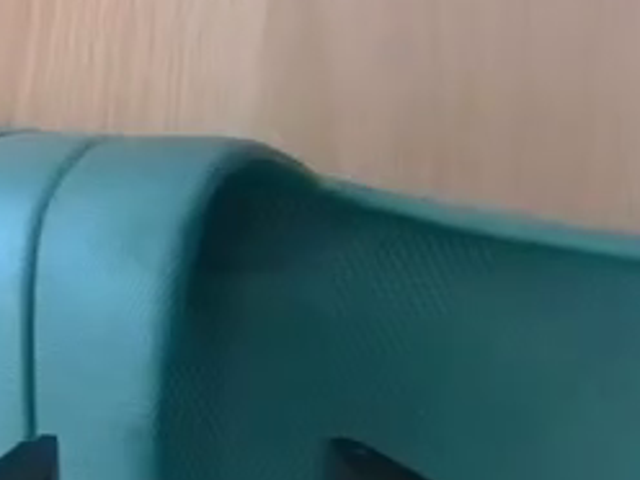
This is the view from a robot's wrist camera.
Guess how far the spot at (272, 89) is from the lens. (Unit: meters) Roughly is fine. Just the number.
0.17
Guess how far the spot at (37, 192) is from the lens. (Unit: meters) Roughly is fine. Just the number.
0.12
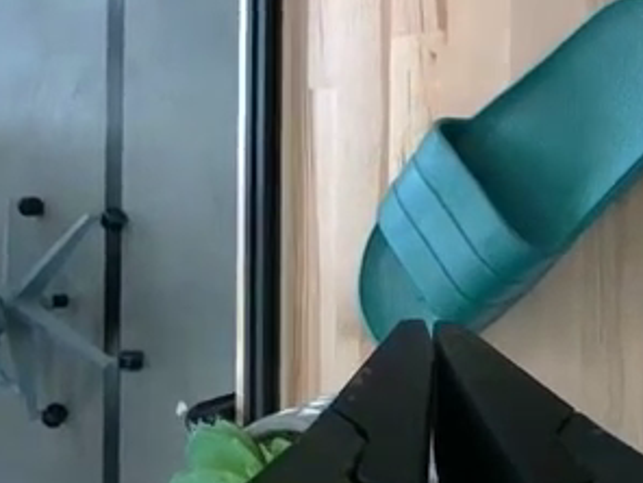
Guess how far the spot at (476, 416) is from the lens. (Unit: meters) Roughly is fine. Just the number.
0.07
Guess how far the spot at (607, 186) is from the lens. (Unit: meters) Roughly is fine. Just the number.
0.36
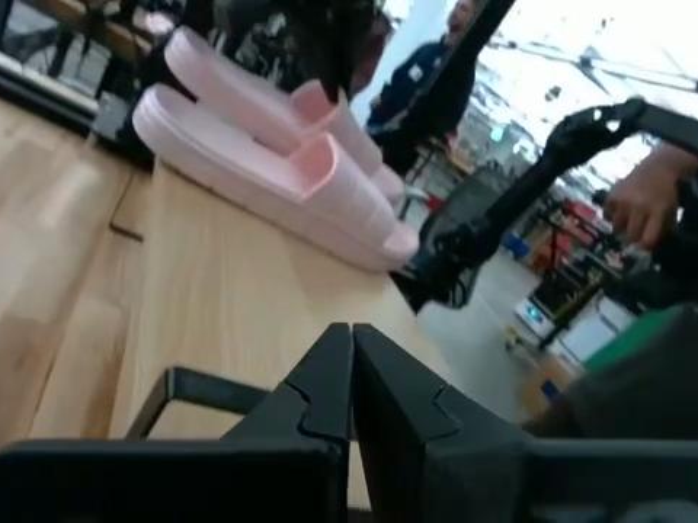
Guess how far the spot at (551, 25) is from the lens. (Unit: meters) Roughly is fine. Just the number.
4.15
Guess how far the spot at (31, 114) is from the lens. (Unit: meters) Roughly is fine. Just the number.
0.58
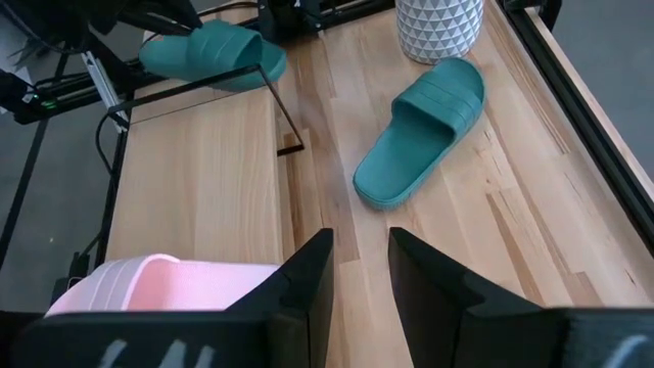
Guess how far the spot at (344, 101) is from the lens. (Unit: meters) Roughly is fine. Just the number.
0.57
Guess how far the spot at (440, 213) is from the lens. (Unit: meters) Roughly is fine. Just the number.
0.45
